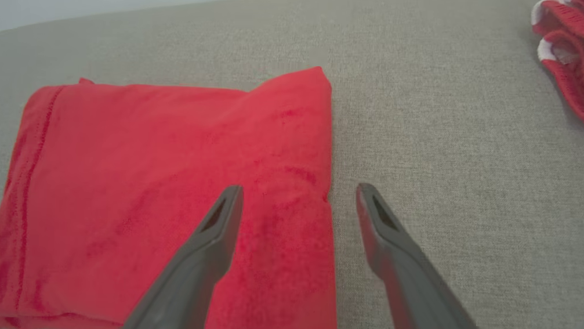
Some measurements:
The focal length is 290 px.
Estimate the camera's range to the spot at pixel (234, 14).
about 33.8 centimeters
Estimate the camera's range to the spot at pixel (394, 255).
about 7.6 centimeters
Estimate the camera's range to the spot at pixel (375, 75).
about 23.4 centimeters
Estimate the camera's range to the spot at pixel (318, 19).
about 30.3 centimeters
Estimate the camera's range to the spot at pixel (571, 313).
about 12.5 centimeters
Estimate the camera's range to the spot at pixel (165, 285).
about 6.9 centimeters
